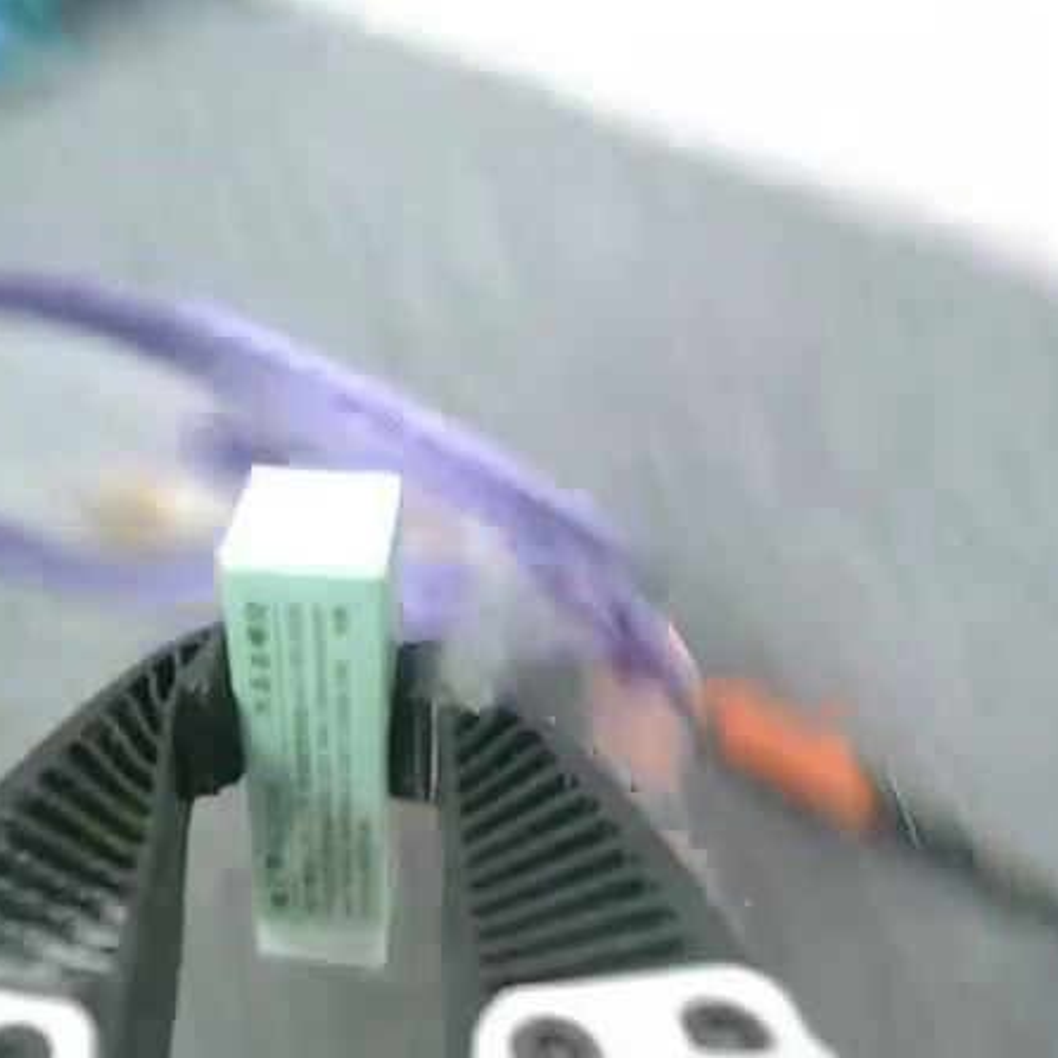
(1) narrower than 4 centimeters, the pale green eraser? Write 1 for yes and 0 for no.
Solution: 1
